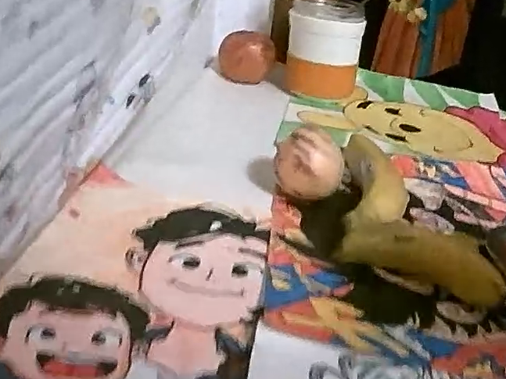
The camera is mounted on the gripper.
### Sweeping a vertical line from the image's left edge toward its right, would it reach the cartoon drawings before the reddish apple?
Yes.

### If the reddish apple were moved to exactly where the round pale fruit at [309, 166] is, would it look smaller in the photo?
No.

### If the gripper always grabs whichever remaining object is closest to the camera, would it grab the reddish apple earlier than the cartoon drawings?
No.

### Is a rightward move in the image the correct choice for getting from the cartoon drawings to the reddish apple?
Yes.

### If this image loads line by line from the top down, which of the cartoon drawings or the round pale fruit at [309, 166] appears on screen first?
The round pale fruit.

